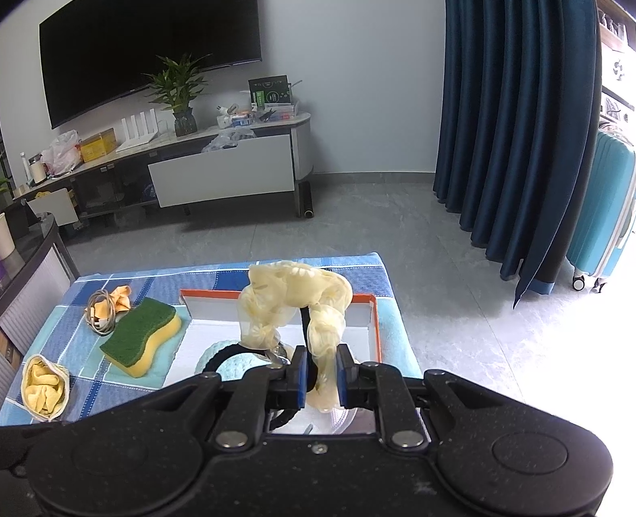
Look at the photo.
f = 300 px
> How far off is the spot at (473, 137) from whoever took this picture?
From the look of it, the spot at (473, 137) is 111.7 centimetres from the camera.
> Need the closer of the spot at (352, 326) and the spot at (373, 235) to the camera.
The spot at (352, 326) and the spot at (373, 235) differ in depth, and the closer of them is the spot at (352, 326).
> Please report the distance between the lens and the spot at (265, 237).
The estimated depth of the spot at (265, 237) from the camera is 126.7 centimetres.
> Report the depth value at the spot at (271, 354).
Measured from the camera, the spot at (271, 354) is 15.7 centimetres away.
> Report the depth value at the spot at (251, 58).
The spot at (251, 58) lies at roughly 117.2 centimetres from the camera.
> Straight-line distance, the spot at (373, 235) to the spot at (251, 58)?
The direct distance between the spot at (373, 235) and the spot at (251, 58) works out to 102.3 centimetres.
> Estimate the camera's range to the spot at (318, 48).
The distance between the lens and the spot at (318, 48) is 121.2 centimetres.
